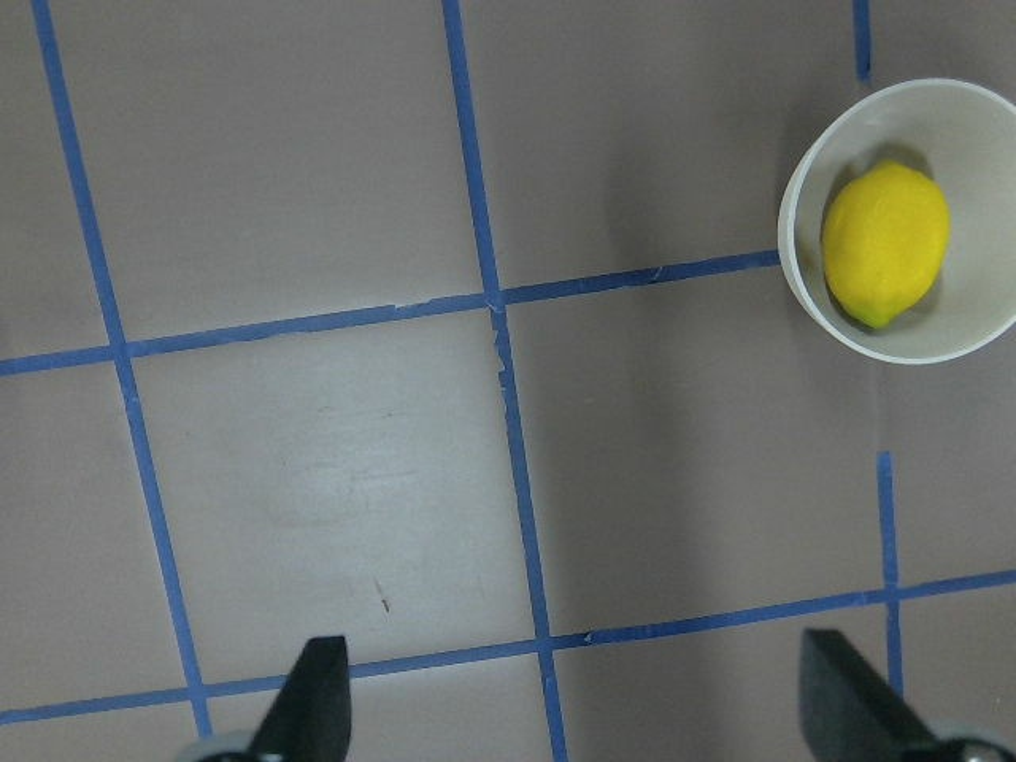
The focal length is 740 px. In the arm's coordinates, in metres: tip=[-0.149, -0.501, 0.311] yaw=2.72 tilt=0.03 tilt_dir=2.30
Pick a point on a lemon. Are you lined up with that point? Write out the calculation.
Lemon: at (886, 221)
Spot straight below the gripper: (522, 411)
Error right in the image ≈ 0.202 m
Error up in the image ≈ 0.111 m
Image right, in the arm's axes = (cos(yaw), sin(yaw)) = (cos(2.72), sin(2.72)) = (-0.912, 0.409)
Image up, in the arm's axes = (-sin(yaw), cos(yaw)) = (-0.409, -0.912)
Move = error right × image right + error up × image up = 0.202 × (-0.912, 0.409) + 0.111 × (-0.409, -0.912) = (-0.230, -0.019) m
Goal = tip + move = (-0.149, -0.501) + (-0.230, -0.019) = (-0.379, -0.520) m
Distance to move = √((-0.230)² + (-0.019)²) = 0.231 m
Lined up (within 0.02 m)? 0.231 ≥ 0.02, so no
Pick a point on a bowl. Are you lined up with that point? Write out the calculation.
Bowl: at (946, 127)
Spot straight below the gripper: (522, 411)
Error right in the image ≈ 0.245 m
Error up in the image ≈ 0.165 m
Image right, in the arm's axes = (cos(yaw), sin(yaw)) = (cos(2.72), sin(2.72)) = (-0.912, 0.409)
Image up, in the arm's axes = (-sin(yaw), cos(yaw)) = (-0.409, -0.912)
Move = error right × image right + error up × image up = 0.245 × (-0.912, 0.409) + 0.165 × (-0.409, -0.912) = (-0.291, -0.050) m
Goal = tip + move = (-0.149, -0.501) + (-0.291, -0.050) = (-0.440, -0.551) m
Distance to move = √((-0.291)² + (-0.050)²) = 0.295 m
Lined up (within 0.02 m)? 0.295 ≥ 0.02, so no
